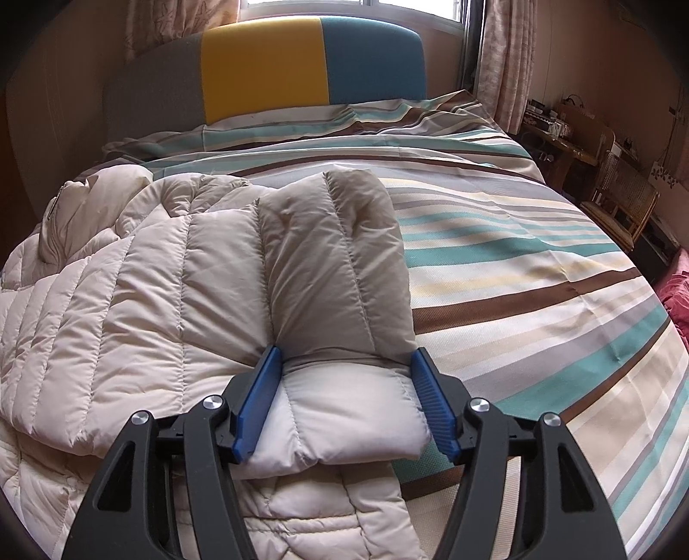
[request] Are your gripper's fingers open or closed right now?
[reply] Open, with the fingers apart
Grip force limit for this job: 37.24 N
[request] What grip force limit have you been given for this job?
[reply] 37.24 N
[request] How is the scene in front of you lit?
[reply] Daylight comes in from the window at the back, leaving the corners of the room dimmer.
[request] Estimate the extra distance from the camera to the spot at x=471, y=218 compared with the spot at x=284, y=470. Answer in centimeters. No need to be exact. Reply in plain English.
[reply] Depth difference is 13 centimetres.
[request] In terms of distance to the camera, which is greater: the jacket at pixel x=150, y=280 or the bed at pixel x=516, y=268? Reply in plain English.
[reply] The bed is the more distant one.
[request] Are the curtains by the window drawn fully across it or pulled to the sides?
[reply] The curtains are pulled to the sides of the window.
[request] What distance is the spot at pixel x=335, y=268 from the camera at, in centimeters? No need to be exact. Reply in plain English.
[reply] About 11 centimetres.
